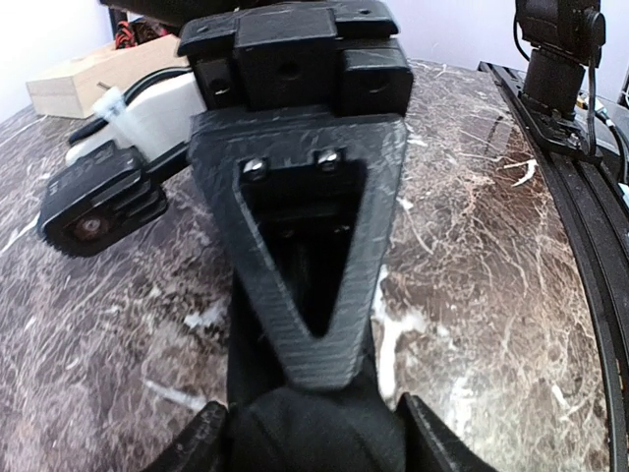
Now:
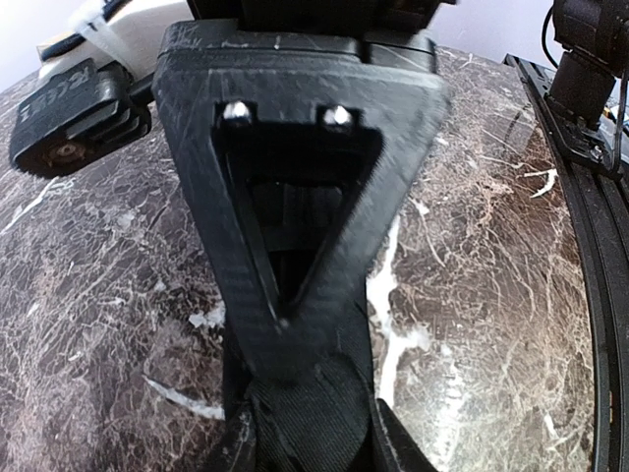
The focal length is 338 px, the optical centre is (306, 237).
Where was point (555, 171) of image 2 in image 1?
[535, 161]
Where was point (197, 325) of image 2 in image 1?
[192, 326]
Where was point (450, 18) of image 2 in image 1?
[423, 34]
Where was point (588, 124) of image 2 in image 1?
[563, 115]
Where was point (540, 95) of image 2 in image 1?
[514, 95]
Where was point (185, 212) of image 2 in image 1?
[177, 224]
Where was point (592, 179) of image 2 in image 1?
[572, 165]
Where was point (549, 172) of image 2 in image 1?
[529, 162]
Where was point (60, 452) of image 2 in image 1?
[58, 459]
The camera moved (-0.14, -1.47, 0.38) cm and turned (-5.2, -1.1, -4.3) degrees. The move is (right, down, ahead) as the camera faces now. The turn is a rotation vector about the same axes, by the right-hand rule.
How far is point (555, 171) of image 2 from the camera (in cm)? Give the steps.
Match in image 1: (535, 161)
Lens distortion: too large to triangulate
Depth by eye ≈ 20.3 cm
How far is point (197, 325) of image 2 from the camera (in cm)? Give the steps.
Match in image 1: (192, 326)
Lens distortion: too large to triangulate
Depth by eye ≈ 12.5 cm
